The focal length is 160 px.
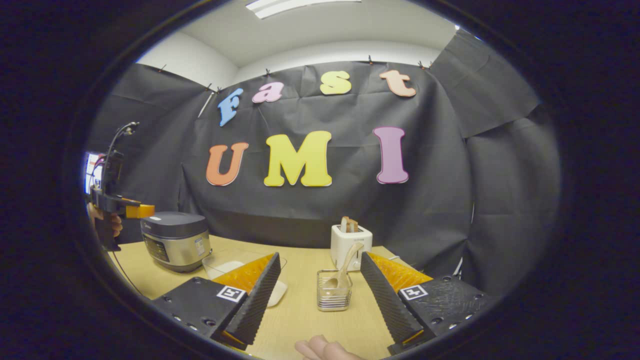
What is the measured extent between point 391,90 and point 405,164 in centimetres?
50.3

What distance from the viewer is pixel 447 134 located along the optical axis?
575 mm

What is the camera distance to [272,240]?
0.781 metres

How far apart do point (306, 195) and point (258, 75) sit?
4.241ft

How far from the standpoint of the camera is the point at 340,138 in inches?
29.00

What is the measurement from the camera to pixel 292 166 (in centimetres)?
78.1

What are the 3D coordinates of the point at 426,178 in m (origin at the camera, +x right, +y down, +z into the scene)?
(0.501, -0.084, 0.629)

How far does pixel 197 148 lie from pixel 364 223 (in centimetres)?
127.1

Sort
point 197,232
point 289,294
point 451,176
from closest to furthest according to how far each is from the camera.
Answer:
point 289,294 < point 197,232 < point 451,176

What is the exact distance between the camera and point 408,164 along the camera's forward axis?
65.3 centimetres

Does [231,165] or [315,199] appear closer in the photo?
[315,199]

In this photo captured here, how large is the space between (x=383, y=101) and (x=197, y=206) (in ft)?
4.376

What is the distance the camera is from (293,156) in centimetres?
78.4

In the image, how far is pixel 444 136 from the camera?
58.3cm

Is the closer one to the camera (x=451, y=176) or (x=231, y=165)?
(x=451, y=176)

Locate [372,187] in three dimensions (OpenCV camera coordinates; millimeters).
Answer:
(244, -36, 690)

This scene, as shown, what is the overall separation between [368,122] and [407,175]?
34.3cm

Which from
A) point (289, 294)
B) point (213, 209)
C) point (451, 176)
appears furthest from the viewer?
point (213, 209)

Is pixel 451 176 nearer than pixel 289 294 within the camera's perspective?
No

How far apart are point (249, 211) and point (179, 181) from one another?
750 millimetres

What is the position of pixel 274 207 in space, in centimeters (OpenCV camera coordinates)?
(-20.6, 6.7, 77.9)

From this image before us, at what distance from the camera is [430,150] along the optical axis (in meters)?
0.619

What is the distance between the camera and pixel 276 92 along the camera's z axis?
2.850ft
